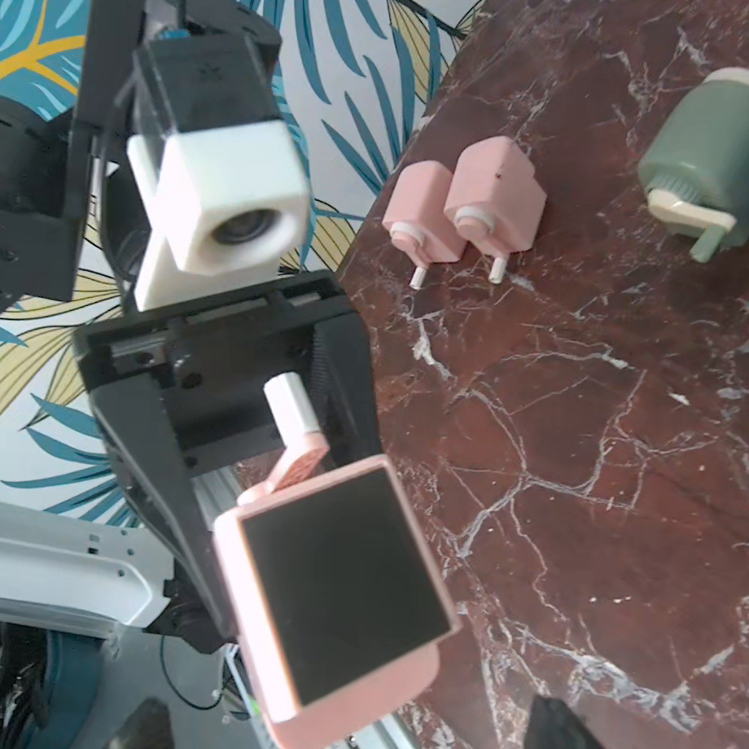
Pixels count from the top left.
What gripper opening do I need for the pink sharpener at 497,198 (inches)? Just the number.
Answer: 3.3
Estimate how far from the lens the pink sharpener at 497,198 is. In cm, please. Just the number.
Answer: 46.0
